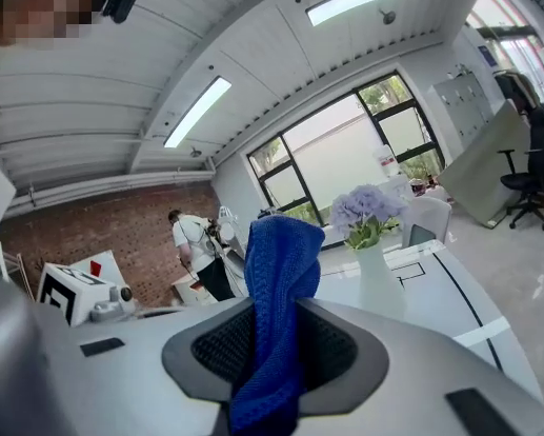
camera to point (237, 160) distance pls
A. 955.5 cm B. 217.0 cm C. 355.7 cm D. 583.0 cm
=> C
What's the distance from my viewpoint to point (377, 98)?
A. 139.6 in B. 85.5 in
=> B
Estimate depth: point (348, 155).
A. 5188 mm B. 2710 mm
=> B
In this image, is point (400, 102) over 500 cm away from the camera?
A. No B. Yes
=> A
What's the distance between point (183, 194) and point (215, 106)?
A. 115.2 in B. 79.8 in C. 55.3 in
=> B
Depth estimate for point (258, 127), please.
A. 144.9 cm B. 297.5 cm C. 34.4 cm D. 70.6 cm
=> B
